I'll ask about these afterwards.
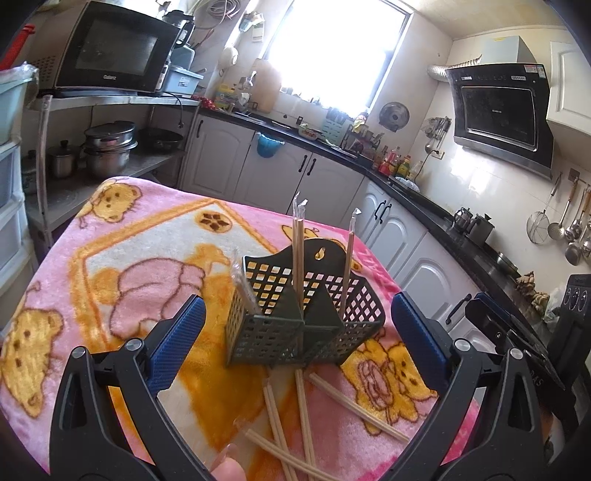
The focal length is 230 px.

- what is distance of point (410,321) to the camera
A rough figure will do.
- 9 cm
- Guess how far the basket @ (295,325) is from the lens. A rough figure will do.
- 22 cm
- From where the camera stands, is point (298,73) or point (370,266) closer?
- Point (370,266)
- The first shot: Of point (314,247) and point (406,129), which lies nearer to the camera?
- Point (314,247)
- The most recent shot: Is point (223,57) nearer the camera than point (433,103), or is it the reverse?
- Point (223,57)
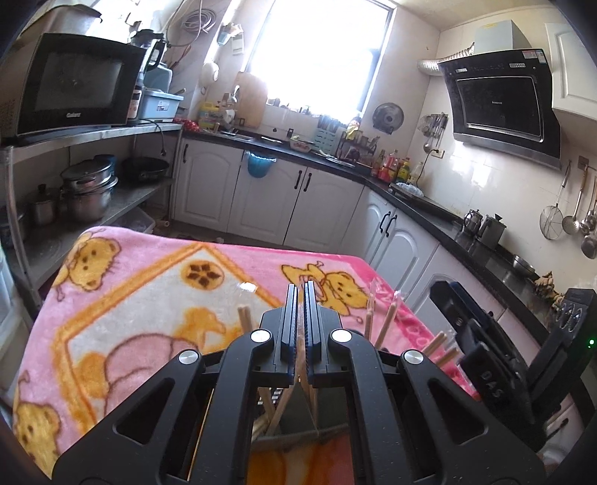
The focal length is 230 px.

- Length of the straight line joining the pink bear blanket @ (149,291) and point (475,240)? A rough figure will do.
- 129 cm
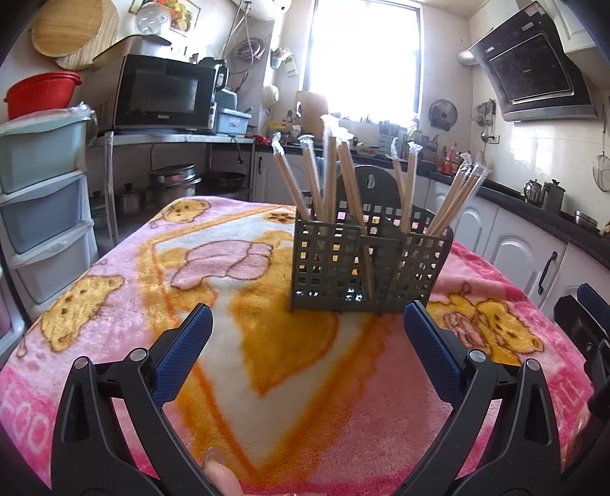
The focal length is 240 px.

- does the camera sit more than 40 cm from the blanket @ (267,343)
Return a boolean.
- False
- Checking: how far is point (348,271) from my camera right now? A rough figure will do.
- 24 cm
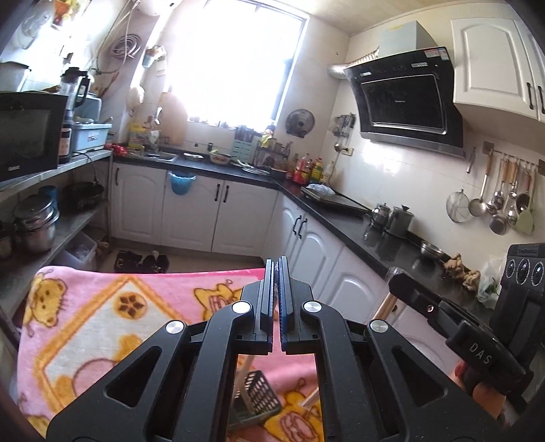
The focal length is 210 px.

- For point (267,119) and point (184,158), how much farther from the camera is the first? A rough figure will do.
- 40 cm
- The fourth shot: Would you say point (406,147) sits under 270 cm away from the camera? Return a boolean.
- True
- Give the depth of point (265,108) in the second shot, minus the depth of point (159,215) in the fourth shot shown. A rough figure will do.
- 35 cm
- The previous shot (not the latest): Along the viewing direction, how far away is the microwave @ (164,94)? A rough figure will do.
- 57 cm
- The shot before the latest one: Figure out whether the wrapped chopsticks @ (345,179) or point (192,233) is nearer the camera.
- The wrapped chopsticks @ (345,179)
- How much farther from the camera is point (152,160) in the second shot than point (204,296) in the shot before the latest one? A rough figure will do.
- 92 cm
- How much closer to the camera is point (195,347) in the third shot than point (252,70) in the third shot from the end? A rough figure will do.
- 149 cm
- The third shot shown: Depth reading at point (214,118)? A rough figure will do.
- 102 cm
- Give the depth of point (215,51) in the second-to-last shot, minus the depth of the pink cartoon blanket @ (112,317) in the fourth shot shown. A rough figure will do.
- 87 cm
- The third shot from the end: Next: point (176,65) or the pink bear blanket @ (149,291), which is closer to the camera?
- The pink bear blanket @ (149,291)
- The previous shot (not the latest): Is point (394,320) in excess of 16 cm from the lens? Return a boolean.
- True
